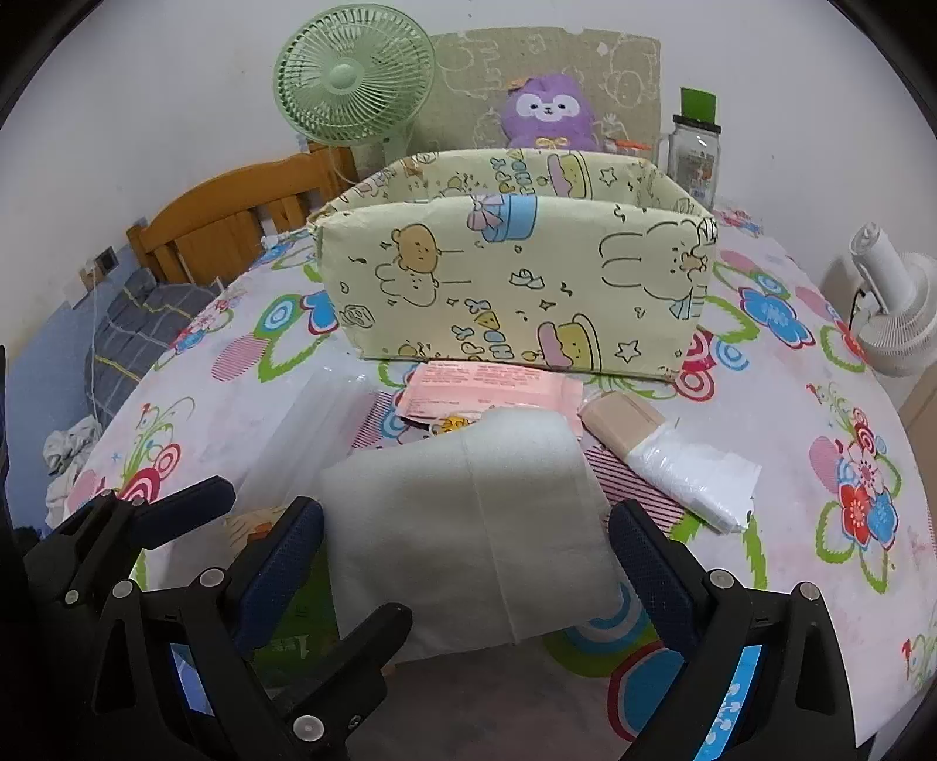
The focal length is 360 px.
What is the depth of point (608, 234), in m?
0.13
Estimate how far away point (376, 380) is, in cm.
21.2
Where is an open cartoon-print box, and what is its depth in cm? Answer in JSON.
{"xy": [516, 281], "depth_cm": 15.5}
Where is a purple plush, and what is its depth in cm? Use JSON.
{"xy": [548, 112], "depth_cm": 37.5}
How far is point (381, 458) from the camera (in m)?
0.12
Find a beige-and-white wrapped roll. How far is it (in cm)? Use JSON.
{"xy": [674, 463], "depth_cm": 13.6}
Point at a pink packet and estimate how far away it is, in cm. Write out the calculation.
Position in the image: (486, 393)
Opposite edges: (400, 395), (582, 402)
Size in the image = √((582 - 400)² + (402 - 395)²) = 182 px
Real size ≈ 9.6 cm
Depth = focal length · real size / size in the image = 360 · 9.6 / 182 = 19.0 cm
